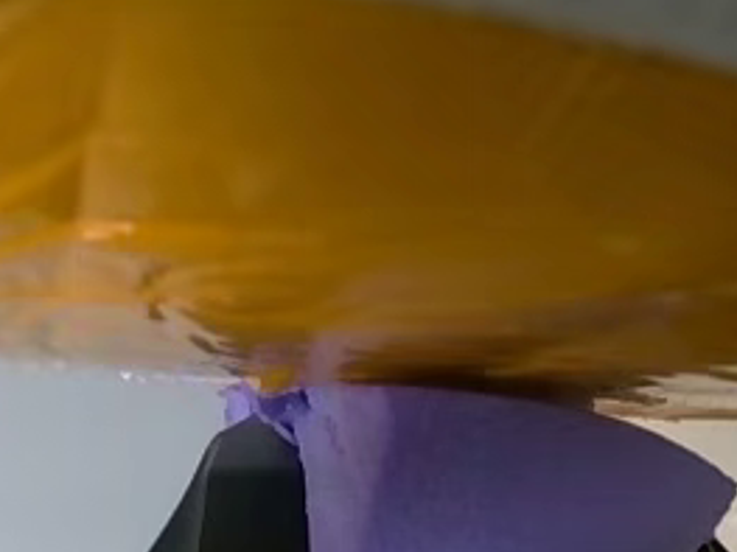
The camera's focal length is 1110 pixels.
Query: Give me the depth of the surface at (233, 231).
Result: 6.2 cm
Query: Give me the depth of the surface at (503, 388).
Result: 7.5 cm
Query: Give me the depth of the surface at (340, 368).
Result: 7.2 cm
